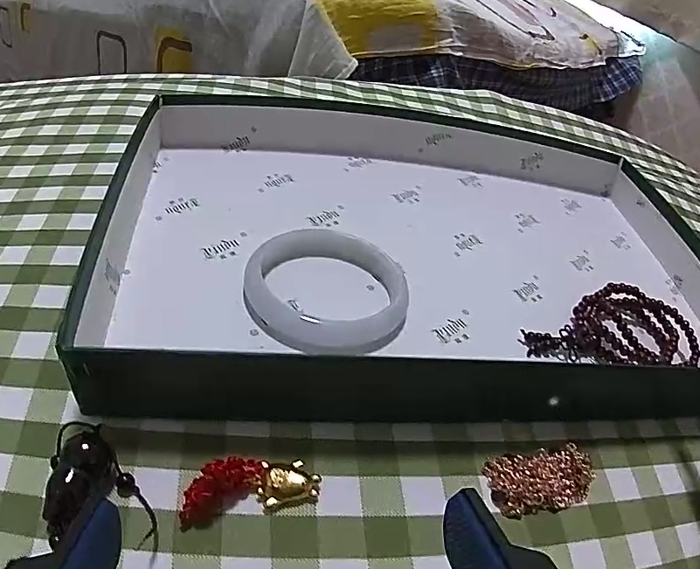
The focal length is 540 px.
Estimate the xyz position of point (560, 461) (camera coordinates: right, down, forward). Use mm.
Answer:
(77, 60, 175)

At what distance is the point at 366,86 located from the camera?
49.6cm

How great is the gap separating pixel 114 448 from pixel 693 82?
73.24 inches

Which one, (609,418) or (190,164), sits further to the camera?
(190,164)

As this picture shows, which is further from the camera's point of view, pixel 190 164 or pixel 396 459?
pixel 190 164

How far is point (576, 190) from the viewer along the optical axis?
0.371 meters

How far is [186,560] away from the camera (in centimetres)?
13.2

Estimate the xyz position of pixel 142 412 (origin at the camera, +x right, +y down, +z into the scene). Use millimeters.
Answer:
(-69, 41, 164)

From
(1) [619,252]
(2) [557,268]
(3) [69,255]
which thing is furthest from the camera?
(1) [619,252]

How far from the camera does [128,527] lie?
13.6 cm

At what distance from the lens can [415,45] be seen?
2.113 feet

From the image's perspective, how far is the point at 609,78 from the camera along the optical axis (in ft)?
4.357

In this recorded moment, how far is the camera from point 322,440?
17.4 centimetres

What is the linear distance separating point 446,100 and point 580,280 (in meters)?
0.294

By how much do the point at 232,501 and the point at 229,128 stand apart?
0.234 metres

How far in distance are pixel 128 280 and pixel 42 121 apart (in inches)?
8.24

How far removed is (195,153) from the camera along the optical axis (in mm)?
309

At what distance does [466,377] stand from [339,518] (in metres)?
0.060

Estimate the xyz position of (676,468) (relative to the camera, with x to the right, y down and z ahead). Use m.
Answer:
(0.145, 0.072, 0.192)

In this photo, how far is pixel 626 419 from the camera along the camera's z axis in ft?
0.679

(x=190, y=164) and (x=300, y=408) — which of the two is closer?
(x=300, y=408)

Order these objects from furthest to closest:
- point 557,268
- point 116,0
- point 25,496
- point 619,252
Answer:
1. point 116,0
2. point 619,252
3. point 557,268
4. point 25,496

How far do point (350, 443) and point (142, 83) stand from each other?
36.0cm
